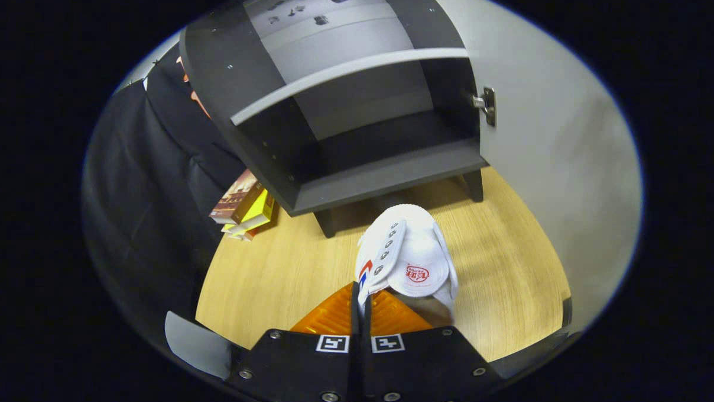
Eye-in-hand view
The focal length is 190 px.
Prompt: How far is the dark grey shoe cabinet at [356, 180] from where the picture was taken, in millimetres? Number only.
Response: 335

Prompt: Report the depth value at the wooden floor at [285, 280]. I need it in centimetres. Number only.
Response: 37.6

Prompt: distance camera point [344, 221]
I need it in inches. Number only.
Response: 17.4

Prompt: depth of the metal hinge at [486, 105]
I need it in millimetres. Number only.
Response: 184

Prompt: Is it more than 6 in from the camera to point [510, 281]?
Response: yes

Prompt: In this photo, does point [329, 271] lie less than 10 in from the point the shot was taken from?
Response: no

